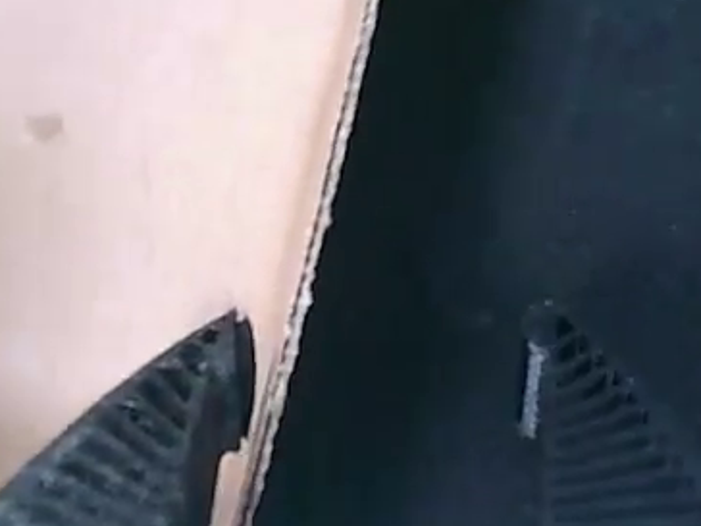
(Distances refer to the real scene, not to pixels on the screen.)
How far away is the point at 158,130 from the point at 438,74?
0.05 metres

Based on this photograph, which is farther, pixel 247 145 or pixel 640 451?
pixel 247 145

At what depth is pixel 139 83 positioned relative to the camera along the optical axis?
6.39 inches

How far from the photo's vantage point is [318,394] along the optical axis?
0.17 metres

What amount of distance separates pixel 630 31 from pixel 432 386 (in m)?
0.08

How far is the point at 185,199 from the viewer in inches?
6.42

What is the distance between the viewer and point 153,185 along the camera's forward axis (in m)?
0.16

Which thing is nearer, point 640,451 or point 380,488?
point 640,451

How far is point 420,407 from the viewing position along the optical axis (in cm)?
16.6

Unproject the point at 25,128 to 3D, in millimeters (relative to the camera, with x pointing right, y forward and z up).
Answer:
(-61, 162, 25)

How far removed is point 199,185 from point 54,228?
2.8 cm

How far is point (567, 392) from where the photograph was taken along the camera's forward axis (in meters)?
0.11

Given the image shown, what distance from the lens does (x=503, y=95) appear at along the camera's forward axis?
0.17 m

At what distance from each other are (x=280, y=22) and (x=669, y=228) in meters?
0.08

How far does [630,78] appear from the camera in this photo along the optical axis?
166mm

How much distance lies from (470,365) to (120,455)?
81 mm

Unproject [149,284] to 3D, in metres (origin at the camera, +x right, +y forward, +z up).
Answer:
(-0.038, 0.163, -0.004)

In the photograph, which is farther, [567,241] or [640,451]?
[567,241]

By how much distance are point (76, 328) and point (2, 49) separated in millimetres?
55

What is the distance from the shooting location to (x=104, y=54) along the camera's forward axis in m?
0.16

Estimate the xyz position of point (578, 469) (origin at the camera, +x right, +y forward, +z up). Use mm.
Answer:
(26, 100, -23)
